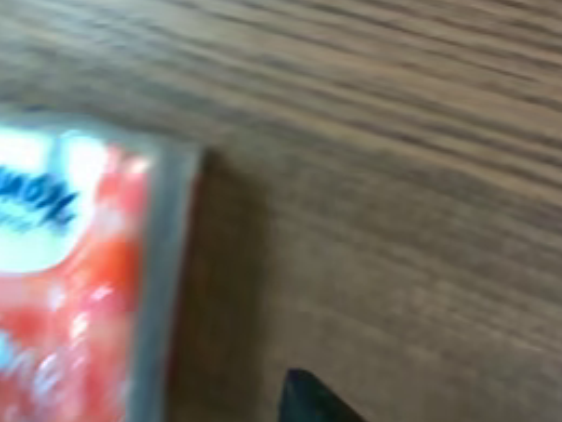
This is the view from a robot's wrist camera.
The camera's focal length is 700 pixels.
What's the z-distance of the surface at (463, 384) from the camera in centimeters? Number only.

13.5

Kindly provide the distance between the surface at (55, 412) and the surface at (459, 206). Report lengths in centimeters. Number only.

7.7

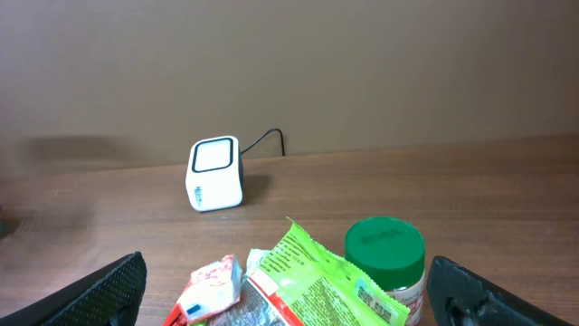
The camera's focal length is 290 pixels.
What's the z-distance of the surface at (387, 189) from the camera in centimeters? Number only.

47.0

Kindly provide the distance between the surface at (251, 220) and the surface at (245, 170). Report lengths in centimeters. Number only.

18.4

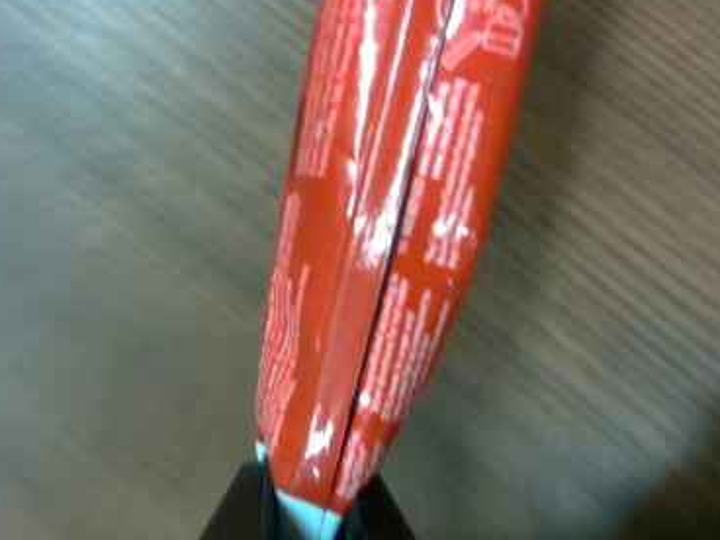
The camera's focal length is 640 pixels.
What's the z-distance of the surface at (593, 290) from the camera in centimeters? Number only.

12.0

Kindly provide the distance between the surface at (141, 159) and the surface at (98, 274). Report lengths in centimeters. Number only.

2.4

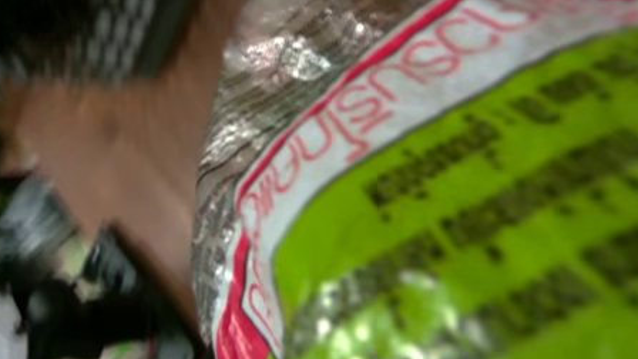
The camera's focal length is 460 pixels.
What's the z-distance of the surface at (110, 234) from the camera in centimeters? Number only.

59.7

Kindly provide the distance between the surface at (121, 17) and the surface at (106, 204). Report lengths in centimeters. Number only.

27.0

